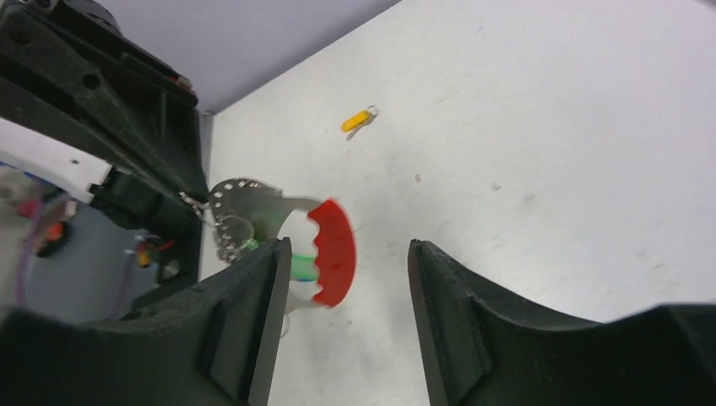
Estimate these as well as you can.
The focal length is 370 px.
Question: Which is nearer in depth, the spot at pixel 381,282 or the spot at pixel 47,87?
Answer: The spot at pixel 47,87.

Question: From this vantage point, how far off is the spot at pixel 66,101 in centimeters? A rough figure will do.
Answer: Approx. 19 cm.

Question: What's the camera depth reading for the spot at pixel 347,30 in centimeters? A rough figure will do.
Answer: Approx. 71 cm.

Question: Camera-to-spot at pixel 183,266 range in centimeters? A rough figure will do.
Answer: Approx. 55 cm.

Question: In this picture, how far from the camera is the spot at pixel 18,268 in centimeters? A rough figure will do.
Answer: Approx. 84 cm.

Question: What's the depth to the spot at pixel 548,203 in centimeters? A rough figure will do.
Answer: Approx. 36 cm.

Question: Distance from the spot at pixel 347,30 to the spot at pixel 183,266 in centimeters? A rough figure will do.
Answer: Approx. 52 cm.

